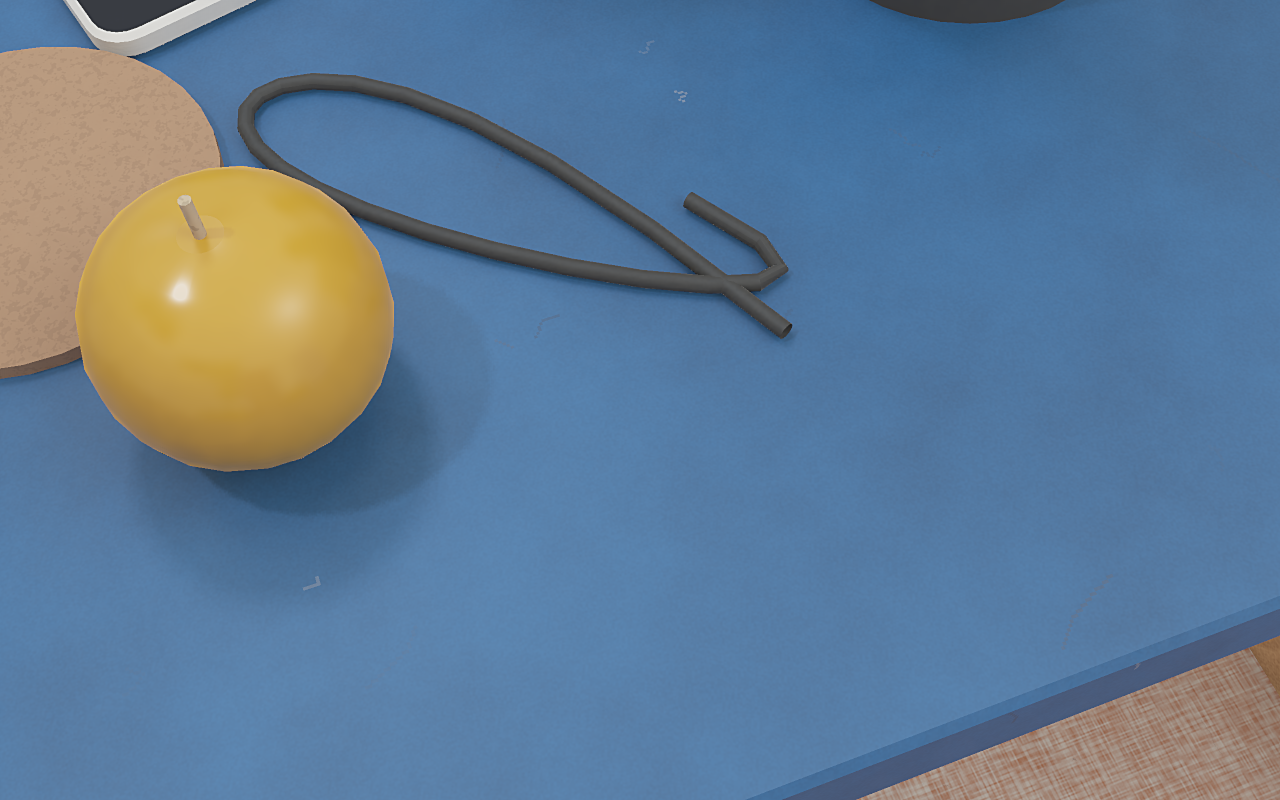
depth reading for the spot at (210, 326):
255 millimetres
measured distance the spot at (355, 282) to the spot at (349, 200):
67 millimetres
the spot at (349, 200) or the spot at (358, 231) farther away:
the spot at (349, 200)
